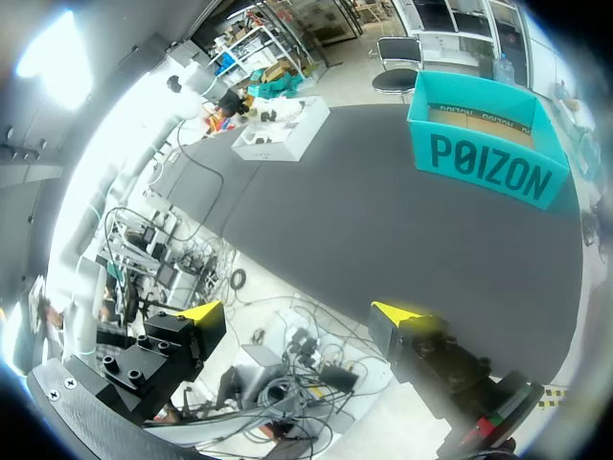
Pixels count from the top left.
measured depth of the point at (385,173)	49cm.
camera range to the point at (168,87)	292cm.
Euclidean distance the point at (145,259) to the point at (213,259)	81cm.
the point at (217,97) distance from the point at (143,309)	345cm.
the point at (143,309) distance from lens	244cm.
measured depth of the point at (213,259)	199cm.
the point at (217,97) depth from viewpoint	60cm.
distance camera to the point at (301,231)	56cm.
